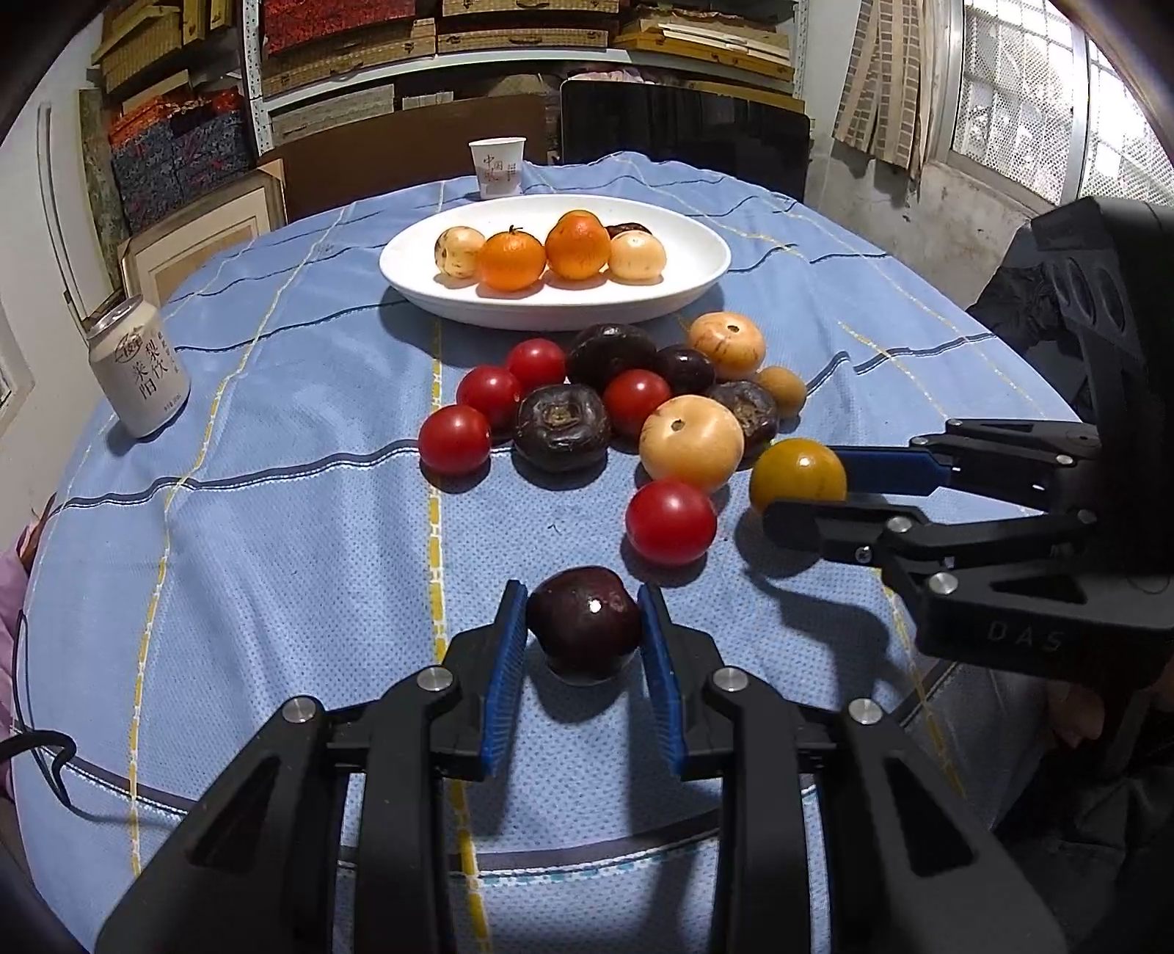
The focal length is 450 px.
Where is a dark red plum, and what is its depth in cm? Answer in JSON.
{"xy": [585, 617], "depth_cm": 10.7}
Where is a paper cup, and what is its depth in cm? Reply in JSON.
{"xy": [497, 168], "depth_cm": 45.9}
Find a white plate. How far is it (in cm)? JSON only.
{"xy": [690, 241], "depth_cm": 32.7}
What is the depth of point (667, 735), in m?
0.074
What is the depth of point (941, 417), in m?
0.220
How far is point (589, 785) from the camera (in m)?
0.108
